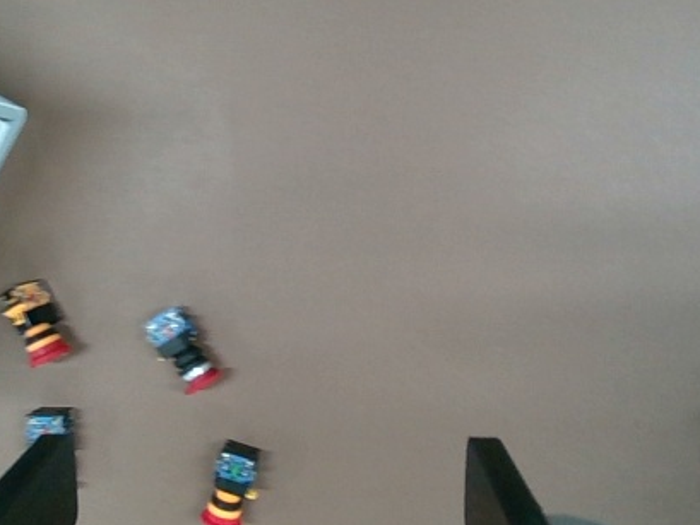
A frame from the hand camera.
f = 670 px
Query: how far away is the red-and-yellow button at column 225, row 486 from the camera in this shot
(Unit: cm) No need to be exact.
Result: about 61 cm
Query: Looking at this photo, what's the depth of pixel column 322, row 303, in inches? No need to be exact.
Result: about 24 in
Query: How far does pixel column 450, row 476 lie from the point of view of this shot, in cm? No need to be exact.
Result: about 64 cm
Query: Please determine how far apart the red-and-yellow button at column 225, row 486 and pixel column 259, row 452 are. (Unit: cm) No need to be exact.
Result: about 4 cm
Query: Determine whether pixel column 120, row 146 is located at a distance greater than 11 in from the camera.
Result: yes
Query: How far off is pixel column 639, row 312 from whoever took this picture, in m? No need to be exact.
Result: about 0.62 m
